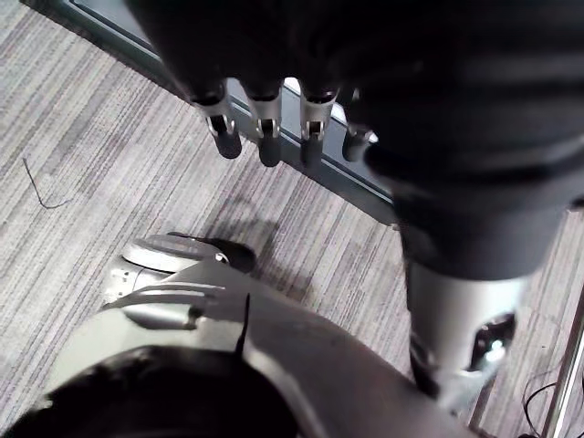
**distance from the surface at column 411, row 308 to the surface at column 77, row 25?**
767 millimeters.

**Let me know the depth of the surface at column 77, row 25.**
530 millimeters.

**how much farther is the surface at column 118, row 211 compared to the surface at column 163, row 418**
441 millimeters.

